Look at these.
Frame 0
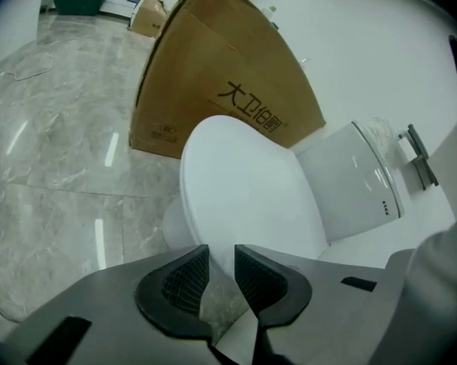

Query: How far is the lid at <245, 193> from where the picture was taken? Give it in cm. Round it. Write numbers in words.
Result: Fifteen centimetres.
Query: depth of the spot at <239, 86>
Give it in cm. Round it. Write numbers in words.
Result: Thirty-five centimetres.
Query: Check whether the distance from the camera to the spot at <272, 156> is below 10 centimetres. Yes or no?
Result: No.
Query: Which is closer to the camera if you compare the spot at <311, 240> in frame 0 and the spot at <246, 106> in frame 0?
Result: The spot at <311, 240> in frame 0.
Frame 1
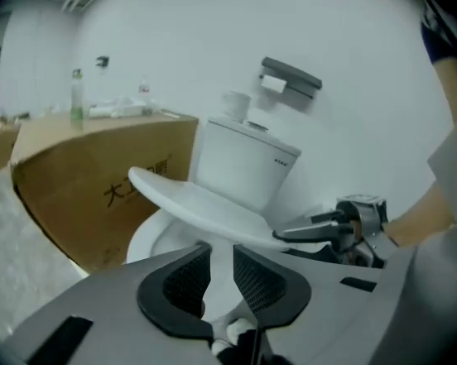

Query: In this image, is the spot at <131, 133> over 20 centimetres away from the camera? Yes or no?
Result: Yes.
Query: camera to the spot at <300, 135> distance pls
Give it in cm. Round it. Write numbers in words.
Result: Sixty centimetres.
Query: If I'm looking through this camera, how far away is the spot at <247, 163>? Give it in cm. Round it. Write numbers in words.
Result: Forty-five centimetres.
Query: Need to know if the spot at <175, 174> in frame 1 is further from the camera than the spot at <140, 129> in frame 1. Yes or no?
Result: Yes.
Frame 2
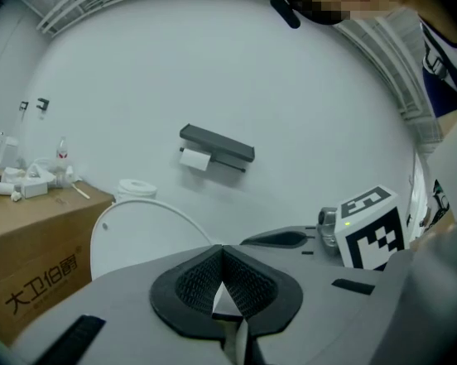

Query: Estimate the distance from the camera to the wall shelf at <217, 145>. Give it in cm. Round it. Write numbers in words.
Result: Forty-two centimetres.
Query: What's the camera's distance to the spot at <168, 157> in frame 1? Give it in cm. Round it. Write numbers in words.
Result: Fifty-nine centimetres.
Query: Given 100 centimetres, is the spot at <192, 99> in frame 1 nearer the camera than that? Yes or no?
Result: Yes.
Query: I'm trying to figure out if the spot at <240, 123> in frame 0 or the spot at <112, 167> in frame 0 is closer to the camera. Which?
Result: The spot at <240, 123> in frame 0.
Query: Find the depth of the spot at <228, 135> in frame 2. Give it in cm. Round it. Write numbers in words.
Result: Forty-nine centimetres.
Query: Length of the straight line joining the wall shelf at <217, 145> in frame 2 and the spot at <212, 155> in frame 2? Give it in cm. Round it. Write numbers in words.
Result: Six centimetres.
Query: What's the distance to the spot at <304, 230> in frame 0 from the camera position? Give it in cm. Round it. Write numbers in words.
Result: Twenty-three centimetres.
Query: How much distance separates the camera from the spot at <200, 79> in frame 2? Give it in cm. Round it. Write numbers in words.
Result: Forty-five centimetres.
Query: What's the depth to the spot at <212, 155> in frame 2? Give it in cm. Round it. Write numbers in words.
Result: Forty-seven centimetres.
